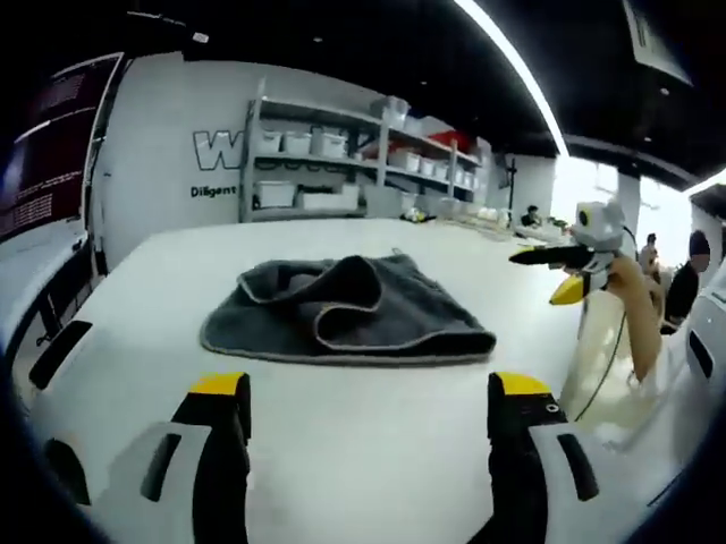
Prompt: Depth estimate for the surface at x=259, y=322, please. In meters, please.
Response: 0.245

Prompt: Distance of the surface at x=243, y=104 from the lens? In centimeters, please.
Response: 195.6

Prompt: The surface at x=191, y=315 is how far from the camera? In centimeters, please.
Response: 25.6

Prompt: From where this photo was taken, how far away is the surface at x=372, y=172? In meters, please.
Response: 3.269

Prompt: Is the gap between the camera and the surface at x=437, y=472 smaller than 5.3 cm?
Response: no

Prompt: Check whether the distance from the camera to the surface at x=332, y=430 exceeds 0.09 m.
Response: yes

